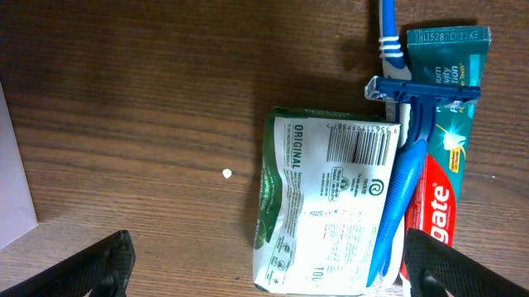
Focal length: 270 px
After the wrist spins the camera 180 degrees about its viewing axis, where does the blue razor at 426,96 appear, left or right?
left
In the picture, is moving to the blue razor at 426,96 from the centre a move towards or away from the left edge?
away from
